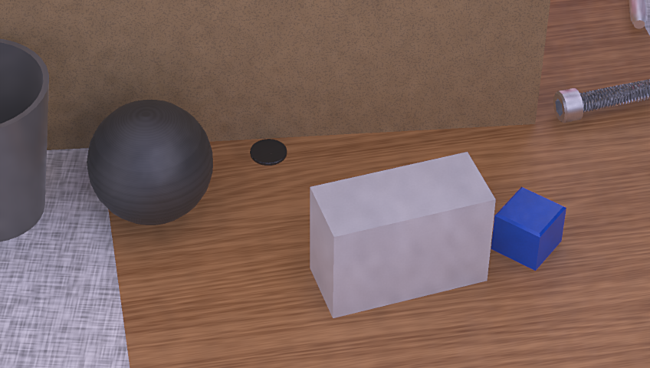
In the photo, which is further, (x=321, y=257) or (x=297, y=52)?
(x=297, y=52)

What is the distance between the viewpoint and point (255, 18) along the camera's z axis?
0.88 meters

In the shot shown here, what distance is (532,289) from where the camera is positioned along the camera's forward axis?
2.792 feet

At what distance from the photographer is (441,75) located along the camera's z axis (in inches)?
36.05

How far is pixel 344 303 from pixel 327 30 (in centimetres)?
15.5

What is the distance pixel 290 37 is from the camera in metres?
0.89

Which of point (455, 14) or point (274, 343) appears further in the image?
point (455, 14)

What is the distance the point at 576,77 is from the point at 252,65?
0.20m

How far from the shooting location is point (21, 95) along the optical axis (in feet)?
2.87

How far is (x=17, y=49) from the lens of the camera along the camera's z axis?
85.8 centimetres

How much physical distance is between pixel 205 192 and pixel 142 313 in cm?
7.5

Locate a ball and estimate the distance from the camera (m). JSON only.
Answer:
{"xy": [149, 162], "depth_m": 0.838}

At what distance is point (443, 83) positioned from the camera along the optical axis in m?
0.92

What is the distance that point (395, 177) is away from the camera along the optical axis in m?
0.83

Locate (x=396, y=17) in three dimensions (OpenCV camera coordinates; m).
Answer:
(0.039, -0.090, 0.885)

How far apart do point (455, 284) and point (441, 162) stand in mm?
65

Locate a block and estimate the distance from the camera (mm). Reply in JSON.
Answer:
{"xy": [400, 234], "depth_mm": 810}

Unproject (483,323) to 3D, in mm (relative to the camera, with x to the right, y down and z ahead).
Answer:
(80, 71, 833)
